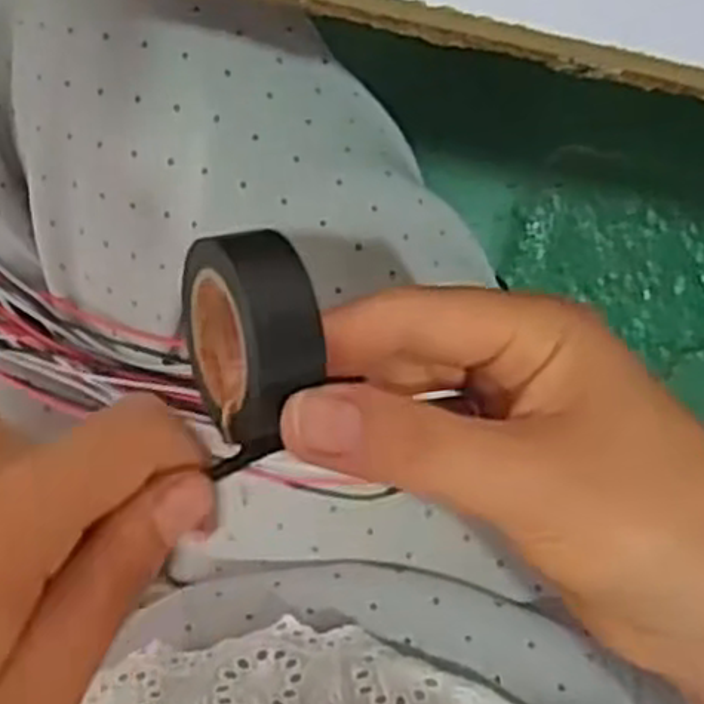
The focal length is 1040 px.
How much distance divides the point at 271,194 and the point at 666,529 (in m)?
0.19

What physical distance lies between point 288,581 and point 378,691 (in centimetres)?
5.5

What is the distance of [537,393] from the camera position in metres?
0.27

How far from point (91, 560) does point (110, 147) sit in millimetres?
194

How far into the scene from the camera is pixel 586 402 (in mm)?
262

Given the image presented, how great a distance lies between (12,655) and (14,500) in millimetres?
32

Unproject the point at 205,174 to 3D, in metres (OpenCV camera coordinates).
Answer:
(-0.054, -0.066, 0.377)

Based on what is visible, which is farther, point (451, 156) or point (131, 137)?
point (451, 156)

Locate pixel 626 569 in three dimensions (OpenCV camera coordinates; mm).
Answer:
(64, 50, 259)

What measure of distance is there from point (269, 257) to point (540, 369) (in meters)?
0.07

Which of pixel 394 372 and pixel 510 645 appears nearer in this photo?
pixel 394 372

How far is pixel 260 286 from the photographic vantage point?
0.24 m

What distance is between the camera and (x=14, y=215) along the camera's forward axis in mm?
436

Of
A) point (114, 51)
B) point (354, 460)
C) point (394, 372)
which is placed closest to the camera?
point (354, 460)

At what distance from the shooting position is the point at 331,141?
395mm

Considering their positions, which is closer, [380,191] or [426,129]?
[380,191]

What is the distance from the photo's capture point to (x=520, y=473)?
243 mm

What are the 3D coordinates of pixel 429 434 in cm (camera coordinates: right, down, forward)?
(1.7, 1.8, 24.3)

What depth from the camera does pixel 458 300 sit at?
266mm

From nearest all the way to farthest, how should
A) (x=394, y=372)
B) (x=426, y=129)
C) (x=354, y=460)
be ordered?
1. (x=354, y=460)
2. (x=394, y=372)
3. (x=426, y=129)

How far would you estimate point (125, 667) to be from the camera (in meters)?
0.38

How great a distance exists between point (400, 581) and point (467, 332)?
0.17 m

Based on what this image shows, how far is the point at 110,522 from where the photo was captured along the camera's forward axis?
0.24m
